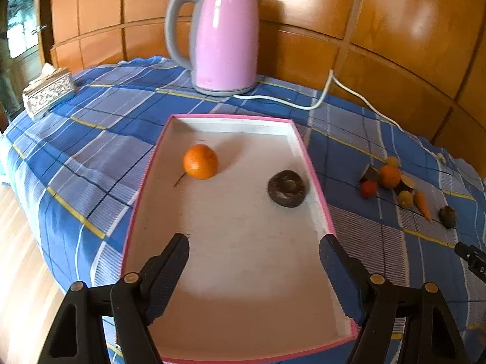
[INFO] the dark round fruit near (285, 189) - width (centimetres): 4.1
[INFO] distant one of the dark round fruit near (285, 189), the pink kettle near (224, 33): pink kettle
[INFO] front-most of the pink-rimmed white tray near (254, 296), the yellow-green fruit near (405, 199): pink-rimmed white tray
